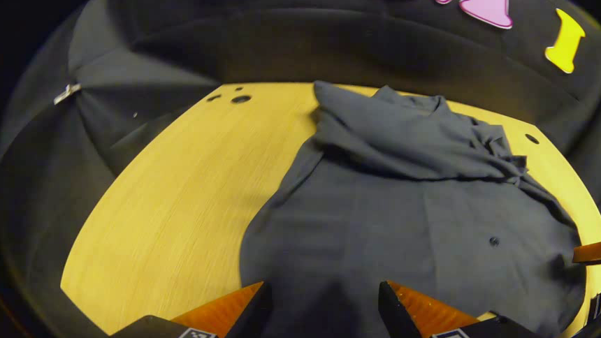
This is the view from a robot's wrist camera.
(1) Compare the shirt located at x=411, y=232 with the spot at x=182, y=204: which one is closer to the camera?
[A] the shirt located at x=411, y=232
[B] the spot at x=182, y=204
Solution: A
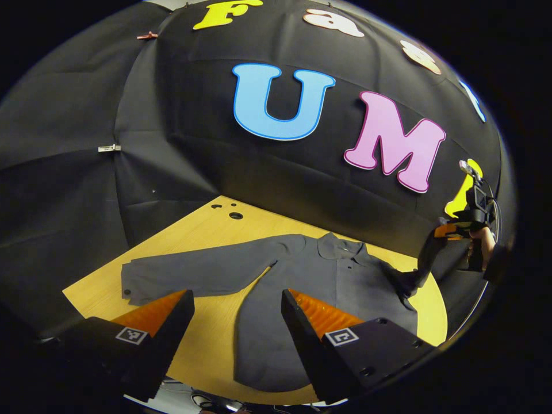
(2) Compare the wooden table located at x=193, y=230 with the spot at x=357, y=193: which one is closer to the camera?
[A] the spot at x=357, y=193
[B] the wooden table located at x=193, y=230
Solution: B
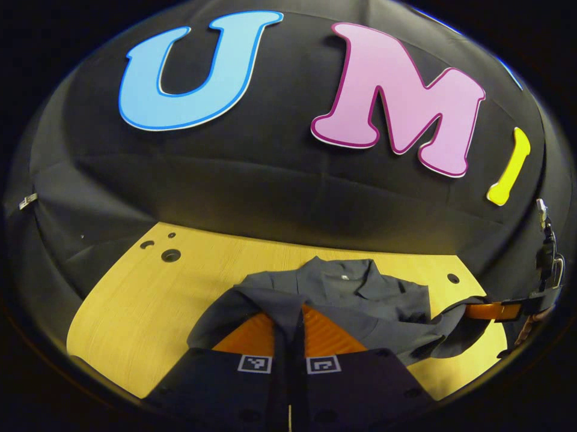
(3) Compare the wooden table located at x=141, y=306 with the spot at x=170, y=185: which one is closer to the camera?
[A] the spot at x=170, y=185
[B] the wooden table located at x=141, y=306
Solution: B
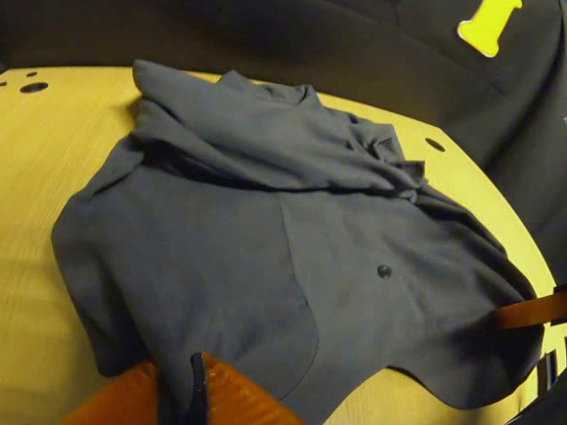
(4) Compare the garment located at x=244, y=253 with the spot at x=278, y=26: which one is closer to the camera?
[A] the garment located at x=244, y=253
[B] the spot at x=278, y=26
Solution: A
